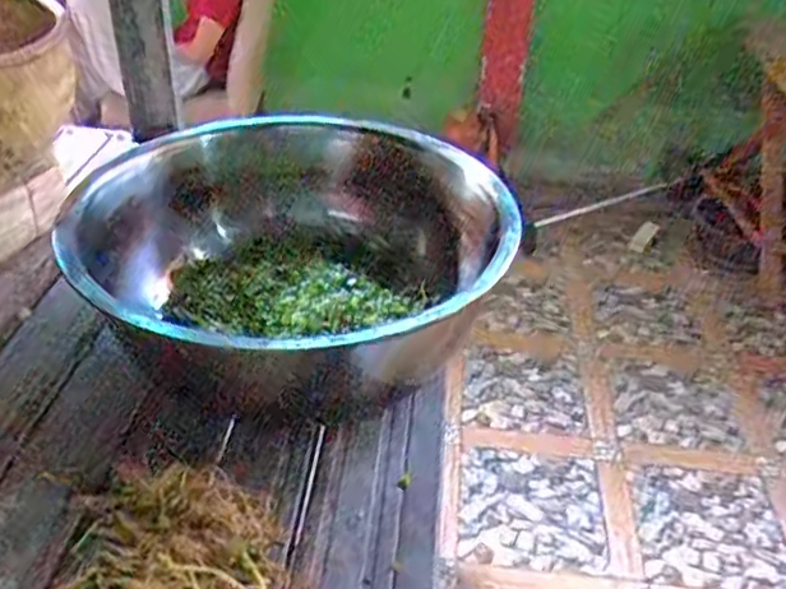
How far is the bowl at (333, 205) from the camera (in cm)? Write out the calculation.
Edge pixels: (50, 235), (516, 259)
True size ≈ 41.6 cm
Size in the image = √((516 - 50)² + (259 - 235)²) = 467 px
Focal length ≈ 730 px
Distance = focal length · true size / size in the image = 730 · 41.6 / 467 = 65.0 cm
